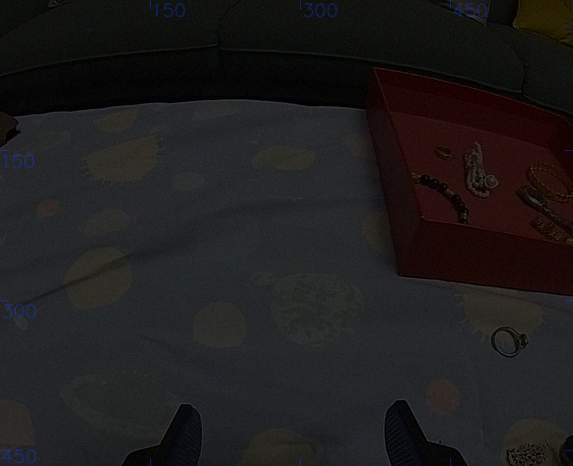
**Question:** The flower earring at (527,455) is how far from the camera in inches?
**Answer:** approx. 6.3 inches

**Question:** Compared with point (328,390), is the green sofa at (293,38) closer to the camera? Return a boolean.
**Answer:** false

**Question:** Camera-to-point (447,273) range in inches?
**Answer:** approx. 9.4 inches

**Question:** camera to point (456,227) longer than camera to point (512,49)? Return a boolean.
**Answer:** false

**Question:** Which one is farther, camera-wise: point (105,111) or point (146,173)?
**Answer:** point (105,111)

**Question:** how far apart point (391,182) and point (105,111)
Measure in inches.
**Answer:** approx. 12.0 inches

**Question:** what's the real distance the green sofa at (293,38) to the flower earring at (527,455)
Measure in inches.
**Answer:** approx. 33.1 inches

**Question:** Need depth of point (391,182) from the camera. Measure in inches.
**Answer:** approx. 11.0 inches

